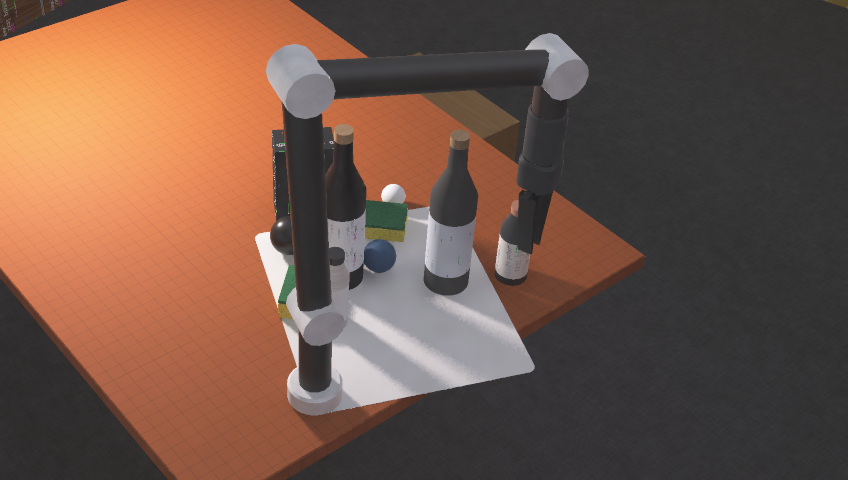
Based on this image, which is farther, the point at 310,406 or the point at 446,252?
the point at 446,252

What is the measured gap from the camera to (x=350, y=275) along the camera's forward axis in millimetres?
2001

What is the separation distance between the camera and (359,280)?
79.83 inches

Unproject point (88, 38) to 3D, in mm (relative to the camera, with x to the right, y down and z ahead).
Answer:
(-705, -423, 2556)

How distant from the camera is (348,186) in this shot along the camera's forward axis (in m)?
1.891

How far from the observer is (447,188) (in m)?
1.898

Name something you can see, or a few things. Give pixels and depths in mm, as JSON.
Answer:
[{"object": "bottle", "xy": [507, 252], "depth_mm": 2011}]

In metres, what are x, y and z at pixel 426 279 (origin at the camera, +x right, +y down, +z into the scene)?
(0.004, 0.066, 2.031)

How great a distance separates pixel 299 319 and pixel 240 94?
2.821 ft

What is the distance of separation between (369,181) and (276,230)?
0.270 metres

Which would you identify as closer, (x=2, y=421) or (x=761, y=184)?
(x=2, y=421)

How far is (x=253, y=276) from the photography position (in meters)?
2.033

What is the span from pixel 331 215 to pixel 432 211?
0.160 meters

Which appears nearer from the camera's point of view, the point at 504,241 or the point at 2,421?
the point at 504,241

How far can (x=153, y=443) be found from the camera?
69.04 inches

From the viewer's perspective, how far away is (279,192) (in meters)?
2.092

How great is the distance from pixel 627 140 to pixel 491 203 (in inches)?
74.43

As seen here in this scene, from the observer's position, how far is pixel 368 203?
2145 millimetres
